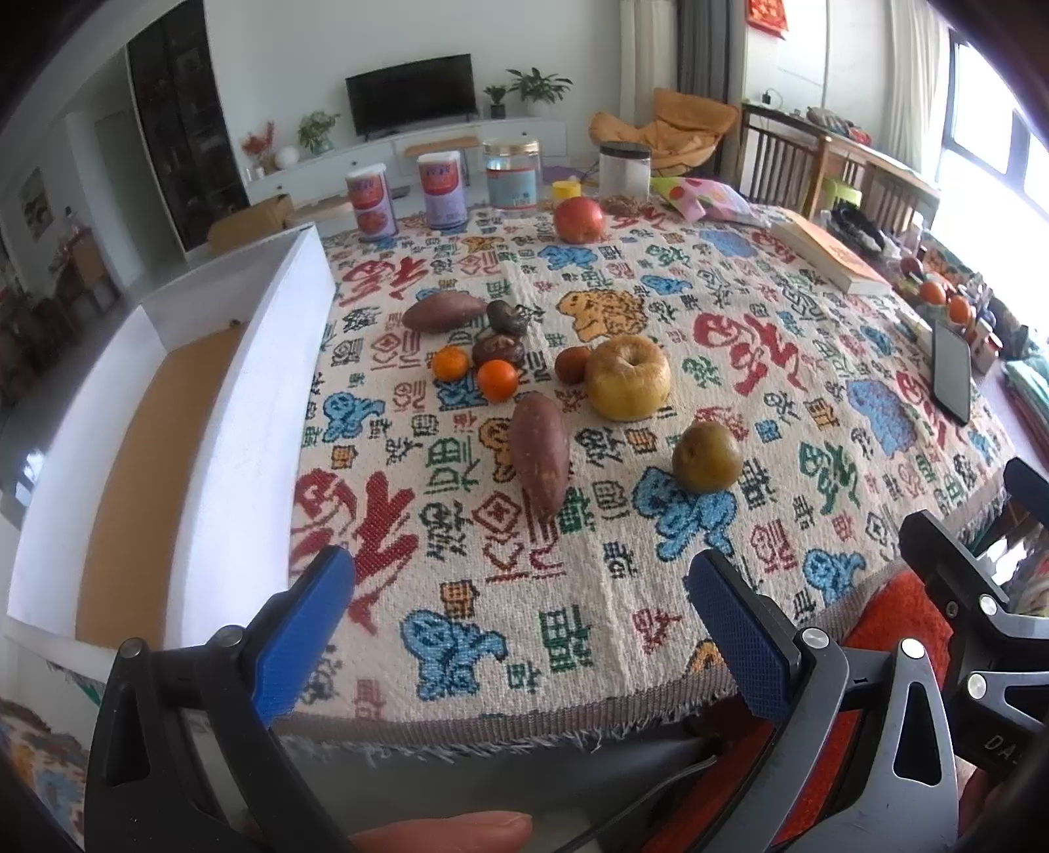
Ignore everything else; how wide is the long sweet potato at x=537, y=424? 3.8 centimeters
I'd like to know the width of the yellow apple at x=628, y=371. 6.2 centimeters
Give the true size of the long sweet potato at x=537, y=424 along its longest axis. 8.5 centimeters
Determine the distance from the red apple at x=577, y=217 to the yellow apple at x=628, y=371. 30.4 centimeters
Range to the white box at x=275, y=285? 29.7 centimeters
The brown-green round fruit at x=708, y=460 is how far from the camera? 23.4 centimeters
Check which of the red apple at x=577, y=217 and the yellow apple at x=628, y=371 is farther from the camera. the red apple
